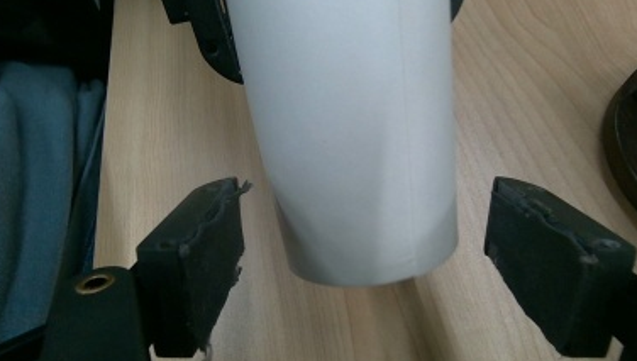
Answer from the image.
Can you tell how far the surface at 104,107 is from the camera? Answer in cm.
roughly 24.5 cm

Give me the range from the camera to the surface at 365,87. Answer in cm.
roughly 8.2 cm

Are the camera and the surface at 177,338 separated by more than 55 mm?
yes

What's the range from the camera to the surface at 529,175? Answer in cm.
roughly 15.9 cm

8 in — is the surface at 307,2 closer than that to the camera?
yes

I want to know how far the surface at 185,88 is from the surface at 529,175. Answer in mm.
roughly 189 mm

